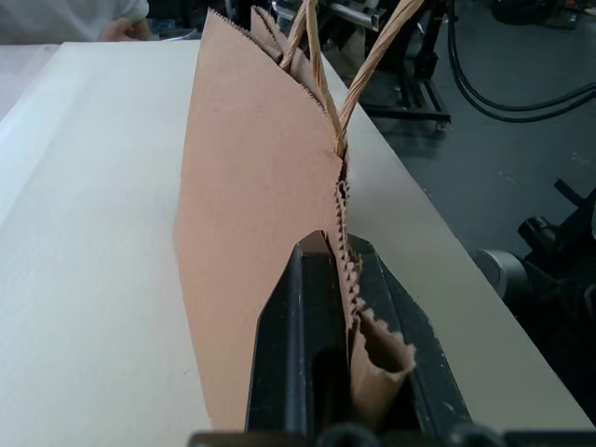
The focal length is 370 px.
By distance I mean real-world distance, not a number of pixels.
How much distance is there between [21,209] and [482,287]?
322mm

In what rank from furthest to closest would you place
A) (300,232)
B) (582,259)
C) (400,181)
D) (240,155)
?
(582,259) > (400,181) > (240,155) > (300,232)

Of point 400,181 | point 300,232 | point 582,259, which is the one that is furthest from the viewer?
point 582,259

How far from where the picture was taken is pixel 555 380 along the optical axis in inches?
7.29

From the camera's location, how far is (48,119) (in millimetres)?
362

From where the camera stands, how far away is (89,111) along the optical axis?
376 millimetres

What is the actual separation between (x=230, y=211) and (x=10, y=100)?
0.397 metres

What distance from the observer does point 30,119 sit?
0.360m

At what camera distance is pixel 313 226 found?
0.088 metres

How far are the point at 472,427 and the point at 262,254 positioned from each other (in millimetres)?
77

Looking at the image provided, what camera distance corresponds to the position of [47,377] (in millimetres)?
174

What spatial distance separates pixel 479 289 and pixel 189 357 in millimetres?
175

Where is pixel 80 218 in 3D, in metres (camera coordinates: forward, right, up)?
(0.257, -0.155, 0.004)

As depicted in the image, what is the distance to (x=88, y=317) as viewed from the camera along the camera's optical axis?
0.200 meters

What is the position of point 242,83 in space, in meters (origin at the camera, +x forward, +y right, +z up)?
(0.142, -0.022, 0.055)

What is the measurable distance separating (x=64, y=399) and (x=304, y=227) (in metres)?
0.157

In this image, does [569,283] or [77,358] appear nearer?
[77,358]

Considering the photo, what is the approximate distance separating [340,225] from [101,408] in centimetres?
15.8

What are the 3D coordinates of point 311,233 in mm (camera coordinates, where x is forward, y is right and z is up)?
(82, 3, -2)

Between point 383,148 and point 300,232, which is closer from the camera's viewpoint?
point 300,232

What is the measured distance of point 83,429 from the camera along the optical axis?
0.521ft

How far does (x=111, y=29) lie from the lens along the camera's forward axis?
0.720 m
